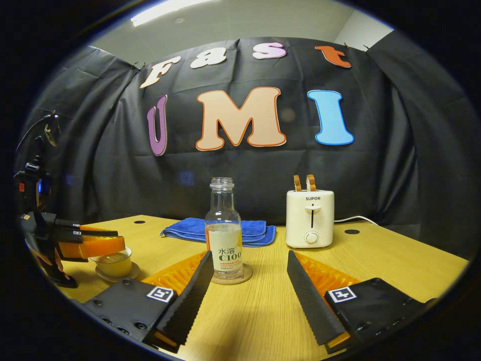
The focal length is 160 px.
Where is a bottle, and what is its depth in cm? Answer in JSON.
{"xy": [223, 229], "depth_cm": 22.6}
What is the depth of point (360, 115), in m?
0.53
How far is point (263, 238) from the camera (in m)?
0.43
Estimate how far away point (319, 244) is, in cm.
34.5
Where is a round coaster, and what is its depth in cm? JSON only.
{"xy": [234, 281], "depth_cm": 22.2}
